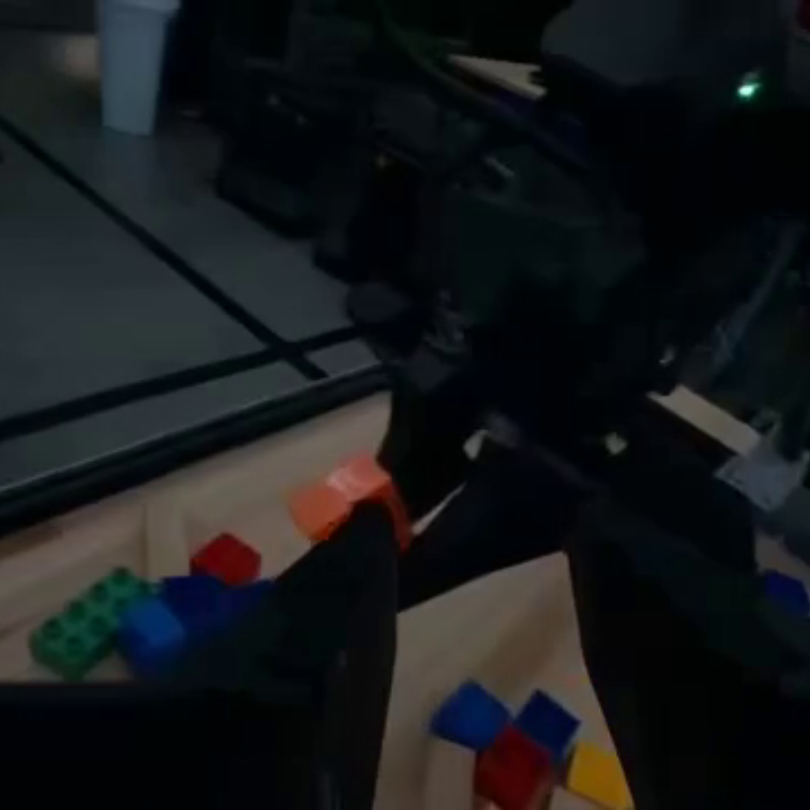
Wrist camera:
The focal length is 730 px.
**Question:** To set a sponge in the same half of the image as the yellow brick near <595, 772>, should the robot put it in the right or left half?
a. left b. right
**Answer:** b

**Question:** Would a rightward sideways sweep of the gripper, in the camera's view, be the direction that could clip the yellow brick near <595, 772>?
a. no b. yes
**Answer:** b

